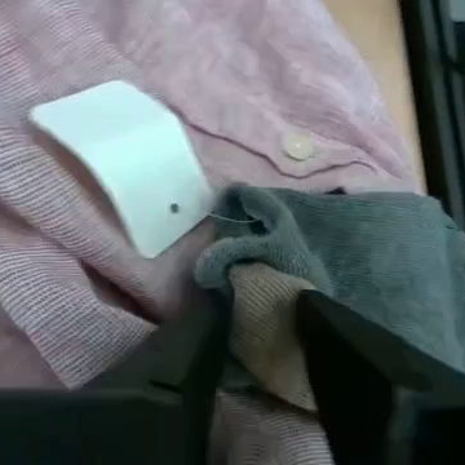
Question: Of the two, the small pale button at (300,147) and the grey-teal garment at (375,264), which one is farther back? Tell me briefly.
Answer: The small pale button sits farther back.

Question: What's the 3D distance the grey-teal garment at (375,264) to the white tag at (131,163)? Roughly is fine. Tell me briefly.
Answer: Roughly 77 mm in a straight line.

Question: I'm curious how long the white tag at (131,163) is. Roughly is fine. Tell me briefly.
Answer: It measures roughly 50 mm.

